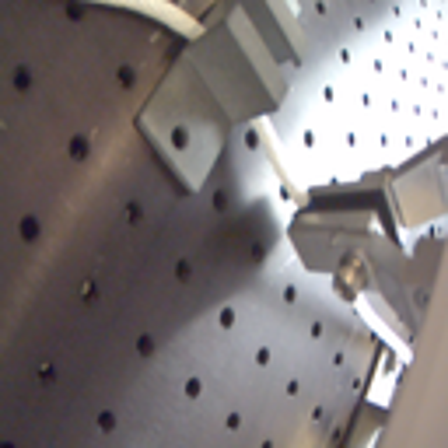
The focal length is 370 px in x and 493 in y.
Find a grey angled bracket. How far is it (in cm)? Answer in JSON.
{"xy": [232, 75], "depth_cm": 11.8}
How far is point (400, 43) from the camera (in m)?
0.221
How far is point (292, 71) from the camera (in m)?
0.160
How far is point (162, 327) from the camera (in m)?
0.126
